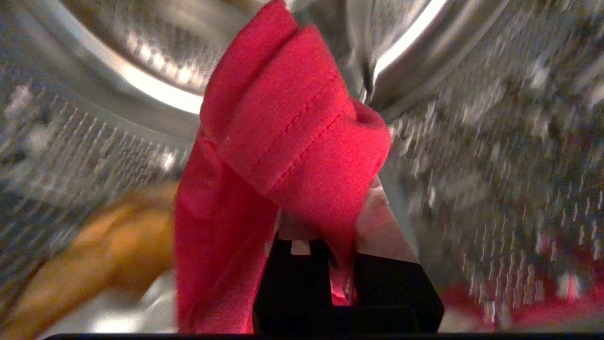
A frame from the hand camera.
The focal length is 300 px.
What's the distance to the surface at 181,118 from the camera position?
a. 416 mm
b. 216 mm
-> a. 416 mm
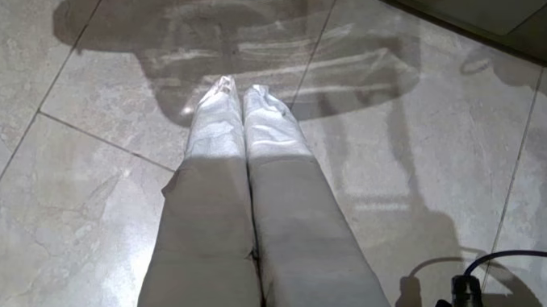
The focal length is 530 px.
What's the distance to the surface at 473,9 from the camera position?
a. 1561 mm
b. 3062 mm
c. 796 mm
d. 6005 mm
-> c. 796 mm
